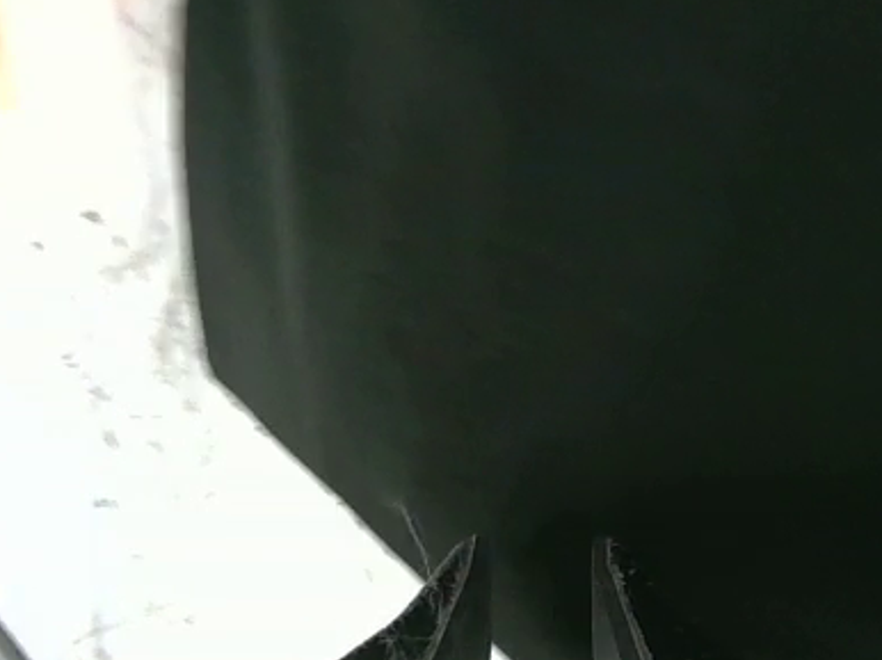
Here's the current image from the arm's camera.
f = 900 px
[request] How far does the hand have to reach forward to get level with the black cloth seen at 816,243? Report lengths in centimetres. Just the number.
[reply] 2.6
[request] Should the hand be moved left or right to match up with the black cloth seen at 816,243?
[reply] right
